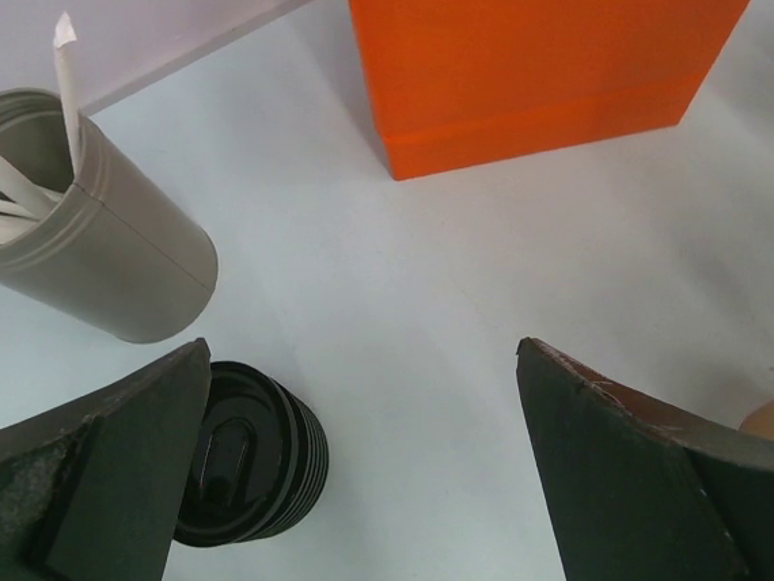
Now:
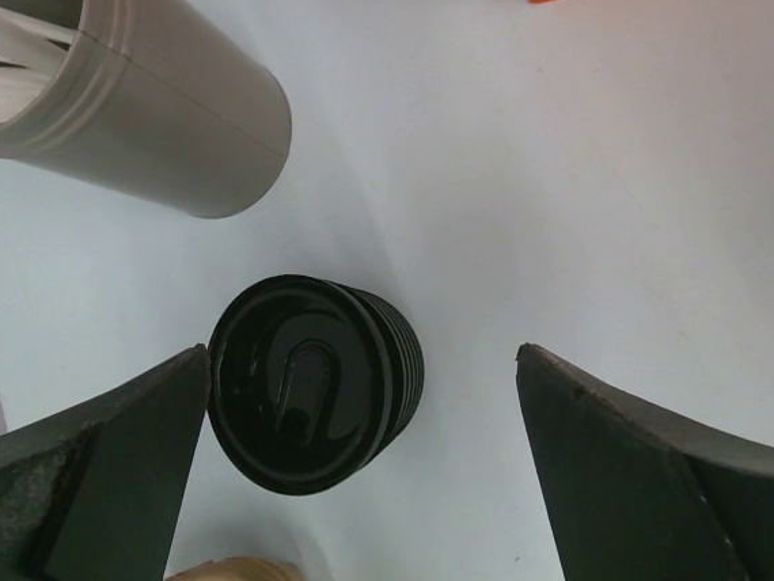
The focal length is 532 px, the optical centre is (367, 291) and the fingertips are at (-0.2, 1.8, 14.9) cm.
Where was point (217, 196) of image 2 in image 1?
[152, 320]
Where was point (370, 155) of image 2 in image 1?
[281, 287]
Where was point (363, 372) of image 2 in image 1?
[275, 442]
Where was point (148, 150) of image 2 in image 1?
[103, 275]
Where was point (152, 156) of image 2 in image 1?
[105, 281]
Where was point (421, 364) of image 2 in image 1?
[326, 449]
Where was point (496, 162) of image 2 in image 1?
[380, 289]
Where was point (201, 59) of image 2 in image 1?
[153, 210]
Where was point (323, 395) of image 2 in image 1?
[242, 465]
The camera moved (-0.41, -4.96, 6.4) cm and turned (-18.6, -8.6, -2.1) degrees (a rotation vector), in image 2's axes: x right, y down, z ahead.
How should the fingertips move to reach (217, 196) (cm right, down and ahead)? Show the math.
In image 1: (152, 320)
Lens distortion: small
Corrected for the turn = (152, 320) rotated by (18.6, 8.6, 2.1) degrees = (237, 140)
Parallax in y = 140 - 196 = -56 px
Pixels from centre = 140 - 291 = -151 px
Depth = (focal length * move down - pixels from centre * move ahead) / parallax = (532 * (-4.96) - (-151) * 6.4) / (-56) = (-2638.72 - (-966.4)) / (-56) = -1672.32 / (-56) = 29.9 cm
Right of the camera = (x - centre x) * depth / focal length = (217 - 367) * 29.9 / 532 = -8.4 cm
Down from the camera = (y - centre y) * depth / focal length = (196 - 291) * 29.9 / 532 = -5.3 cm
Offset = (right, down, depth) - fingertips = (-8.4, -5.3, 29.9) - (-0.2, 1.8, 14.9) = (-8.2, -7.1, 15.0) cm
Is that point where the fingertips would close? no
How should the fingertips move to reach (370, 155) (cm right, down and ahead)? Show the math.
In image 1: (281, 287)
Lens distortion: small
Corrected for the turn = (281, 287) rotated by (18.6, 8.6, 2.1) degrees = (363, 107)
Parallax in y = 107 - 155 = -48 px
Pixels from centre = 107 - 291 = -184 px
Depth = (focal length * move down - pixels from centre * move ahead) / parallax = (532 * (-4.96) - (-184) * 6.4) / (-48) = (-2638.72 - (-1177.6)) / (-48) = -1461.12 / (-48) = 30.4 cm
Right of the camera = (x - centre x) * depth / focal length = (370 - 367) * 30.4 / 532 = 0.2 cm
Down from the camera = (y - centre y) * depth / focal length = (155 - 291) * 30.4 / 532 = -7.8 cm
Offset = (right, down, depth) - fingertips = (0.2, -7.8, 30.4) - (-0.2, 1.8, 14.9) = (0.4, -9.6, 15.5) cm
Is that point where the fingertips would close? no
